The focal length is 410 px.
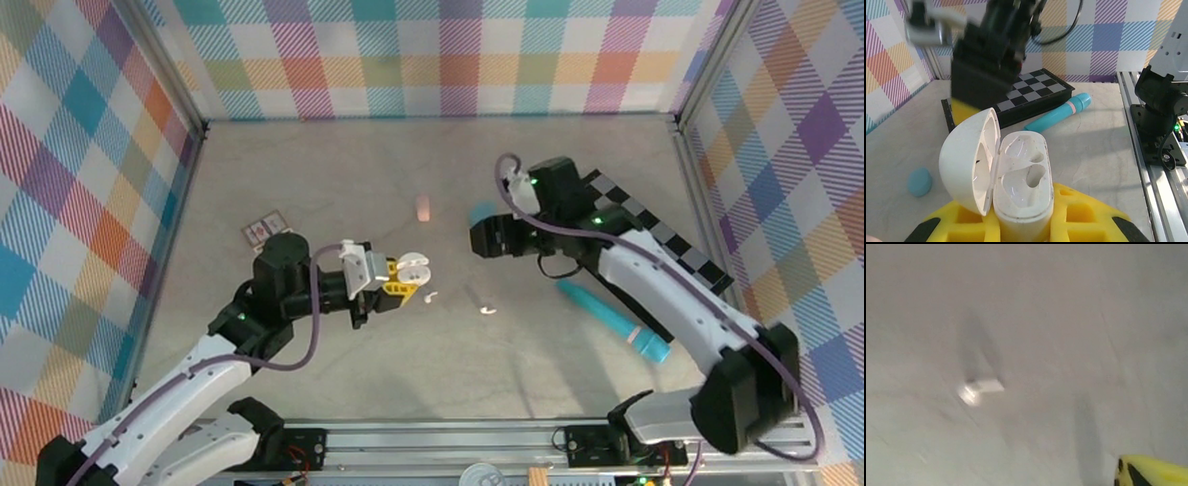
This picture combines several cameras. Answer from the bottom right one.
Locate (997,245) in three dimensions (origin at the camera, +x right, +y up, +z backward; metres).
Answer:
(-0.023, 0.094, -0.315)

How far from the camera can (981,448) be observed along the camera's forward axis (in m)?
0.306

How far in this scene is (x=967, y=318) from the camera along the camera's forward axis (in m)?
0.320

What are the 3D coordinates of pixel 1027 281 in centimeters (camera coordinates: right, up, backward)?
(0.0, 6.2, -30.4)

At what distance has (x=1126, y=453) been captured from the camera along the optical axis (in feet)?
0.893

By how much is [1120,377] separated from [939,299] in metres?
0.155

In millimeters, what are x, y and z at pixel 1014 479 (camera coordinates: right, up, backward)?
(-9, -79, -296)

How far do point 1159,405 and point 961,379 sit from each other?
14.0cm

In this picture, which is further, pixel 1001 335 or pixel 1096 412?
pixel 1001 335

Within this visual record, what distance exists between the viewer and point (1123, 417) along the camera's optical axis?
0.274 meters

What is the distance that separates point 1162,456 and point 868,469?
22.9cm

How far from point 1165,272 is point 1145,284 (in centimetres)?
1.4

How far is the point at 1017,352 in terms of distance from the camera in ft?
0.993

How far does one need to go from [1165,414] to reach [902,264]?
0.789 ft

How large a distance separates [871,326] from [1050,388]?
17.3 centimetres

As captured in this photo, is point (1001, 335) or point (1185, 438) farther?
point (1001, 335)

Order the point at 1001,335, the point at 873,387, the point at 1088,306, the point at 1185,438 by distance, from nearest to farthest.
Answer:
1. the point at 1185,438
2. the point at 1088,306
3. the point at 1001,335
4. the point at 873,387

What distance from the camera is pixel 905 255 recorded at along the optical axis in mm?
347

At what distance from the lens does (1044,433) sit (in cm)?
29.1

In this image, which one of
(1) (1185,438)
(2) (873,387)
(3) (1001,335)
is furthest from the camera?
(2) (873,387)

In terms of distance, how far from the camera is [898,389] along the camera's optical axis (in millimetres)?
337

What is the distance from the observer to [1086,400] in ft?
0.928

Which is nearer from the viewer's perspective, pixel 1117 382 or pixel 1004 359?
pixel 1117 382
